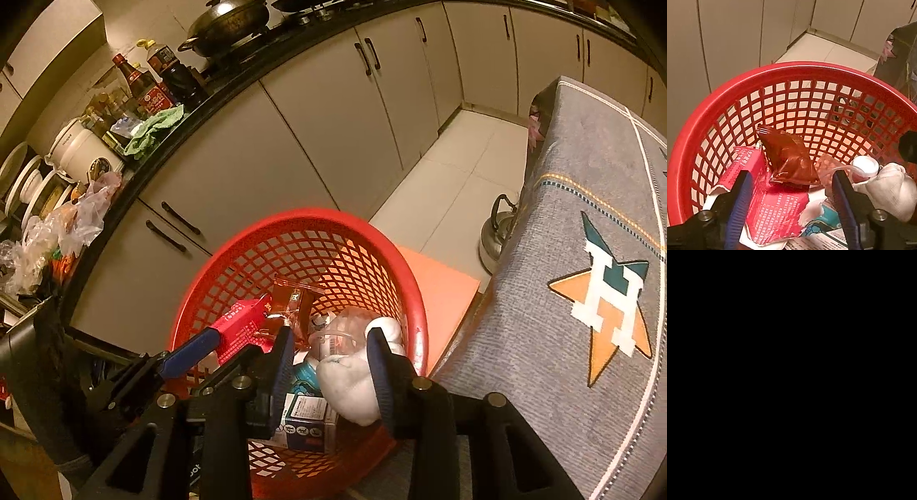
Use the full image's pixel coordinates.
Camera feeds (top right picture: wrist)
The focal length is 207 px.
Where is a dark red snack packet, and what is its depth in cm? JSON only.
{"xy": [786, 158], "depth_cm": 17.0}
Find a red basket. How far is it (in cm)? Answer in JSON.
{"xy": [693, 153], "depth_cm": 12.4}
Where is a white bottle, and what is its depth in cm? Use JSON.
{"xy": [865, 168], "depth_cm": 19.5}
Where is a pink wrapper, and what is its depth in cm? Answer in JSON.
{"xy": [774, 207], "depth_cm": 15.0}
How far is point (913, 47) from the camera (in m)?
0.39
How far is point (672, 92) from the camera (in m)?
0.58
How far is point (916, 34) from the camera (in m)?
0.41
